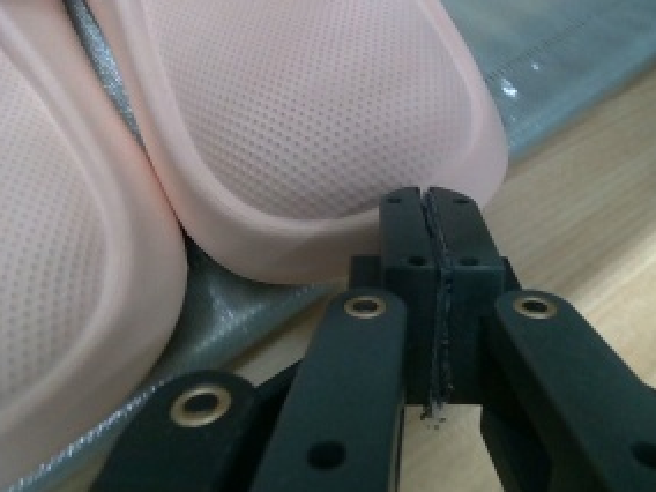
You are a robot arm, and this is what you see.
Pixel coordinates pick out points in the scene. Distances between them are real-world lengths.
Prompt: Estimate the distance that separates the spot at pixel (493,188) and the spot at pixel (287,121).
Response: 5.3 centimeters

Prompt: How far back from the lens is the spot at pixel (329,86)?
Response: 12.5 centimeters

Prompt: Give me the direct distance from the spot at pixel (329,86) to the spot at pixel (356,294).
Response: 6.6 centimeters

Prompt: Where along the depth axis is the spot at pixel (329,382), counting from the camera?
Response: 6.0 centimeters

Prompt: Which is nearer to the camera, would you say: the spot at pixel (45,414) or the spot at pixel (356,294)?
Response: The spot at pixel (356,294)

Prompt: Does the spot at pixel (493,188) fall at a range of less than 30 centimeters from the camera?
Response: Yes

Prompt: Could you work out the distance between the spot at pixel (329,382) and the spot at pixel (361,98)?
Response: 8.2 centimeters

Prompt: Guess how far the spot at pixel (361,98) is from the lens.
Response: 12.3 centimeters

